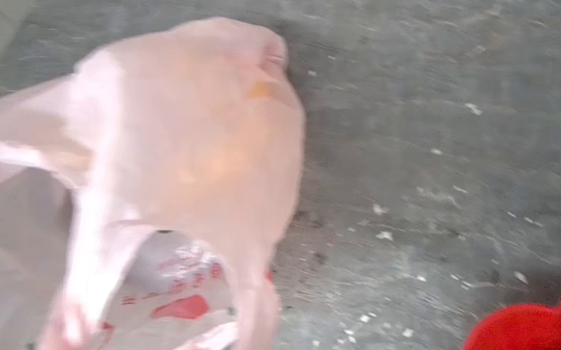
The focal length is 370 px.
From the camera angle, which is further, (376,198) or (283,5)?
(283,5)

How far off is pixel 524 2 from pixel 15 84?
2.103 feet

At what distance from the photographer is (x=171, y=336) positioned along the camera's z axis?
29.6 cm

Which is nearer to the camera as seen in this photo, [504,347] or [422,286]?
[504,347]

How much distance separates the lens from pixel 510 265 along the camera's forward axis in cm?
31.0

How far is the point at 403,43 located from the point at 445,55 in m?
0.045

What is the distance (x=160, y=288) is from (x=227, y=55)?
0.225 meters

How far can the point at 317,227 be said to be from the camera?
14.16 inches

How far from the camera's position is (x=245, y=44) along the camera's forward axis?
362 mm

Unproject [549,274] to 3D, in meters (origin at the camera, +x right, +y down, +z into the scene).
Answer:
(0.221, 0.078, 0.302)

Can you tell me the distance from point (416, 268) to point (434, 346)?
0.062 m

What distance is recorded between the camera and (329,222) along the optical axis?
0.358 m

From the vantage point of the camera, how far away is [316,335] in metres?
0.328

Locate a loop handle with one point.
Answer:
(257, 337)

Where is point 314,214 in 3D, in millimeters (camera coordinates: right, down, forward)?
(32, 38, 365)

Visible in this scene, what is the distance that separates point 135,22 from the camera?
1.672ft

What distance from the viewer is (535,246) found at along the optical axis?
311 millimetres

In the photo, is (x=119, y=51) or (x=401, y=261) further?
(x=401, y=261)
